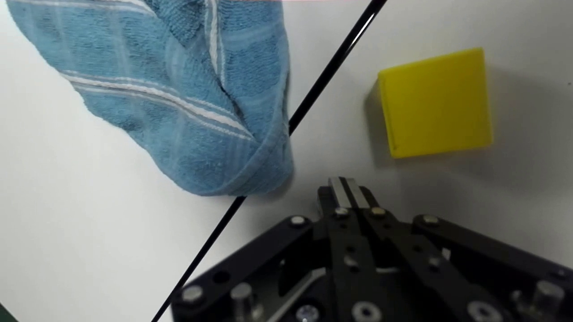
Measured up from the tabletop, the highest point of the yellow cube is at 1.8 inches.
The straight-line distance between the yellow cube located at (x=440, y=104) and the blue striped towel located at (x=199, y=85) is 5.5 inches.
